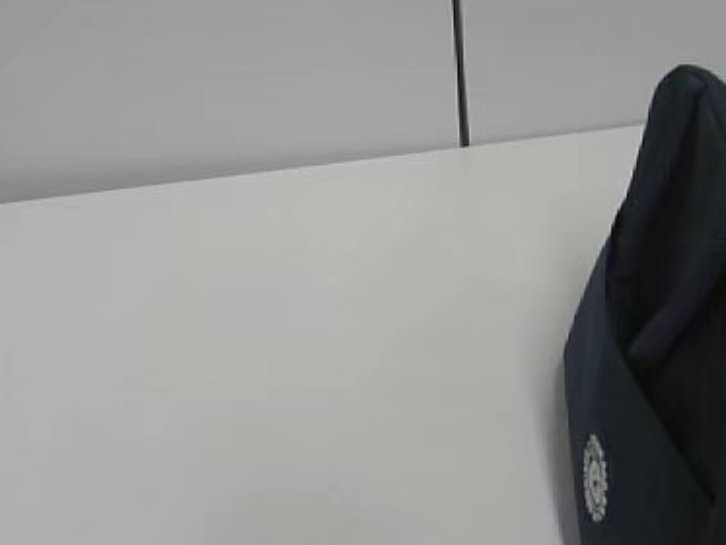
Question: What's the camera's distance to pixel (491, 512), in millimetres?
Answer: 444 millimetres

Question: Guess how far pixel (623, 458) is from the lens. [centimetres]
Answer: 36.6 centimetres

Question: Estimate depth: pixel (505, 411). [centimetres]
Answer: 48.9 centimetres

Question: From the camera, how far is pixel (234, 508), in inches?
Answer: 18.4 inches

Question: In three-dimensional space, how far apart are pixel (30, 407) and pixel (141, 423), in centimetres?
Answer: 6.6 centimetres

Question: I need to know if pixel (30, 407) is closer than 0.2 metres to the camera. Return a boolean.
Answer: false

